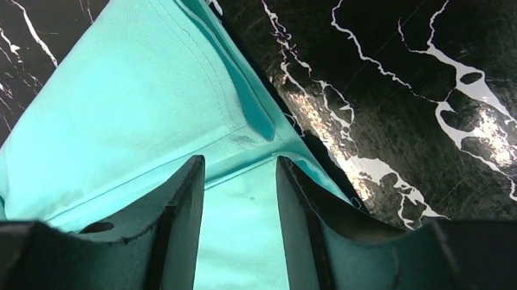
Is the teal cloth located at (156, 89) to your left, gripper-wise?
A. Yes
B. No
A
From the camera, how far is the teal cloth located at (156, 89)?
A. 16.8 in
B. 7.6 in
B
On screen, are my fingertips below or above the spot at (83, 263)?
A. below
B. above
B
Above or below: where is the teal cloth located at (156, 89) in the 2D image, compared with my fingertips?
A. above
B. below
A
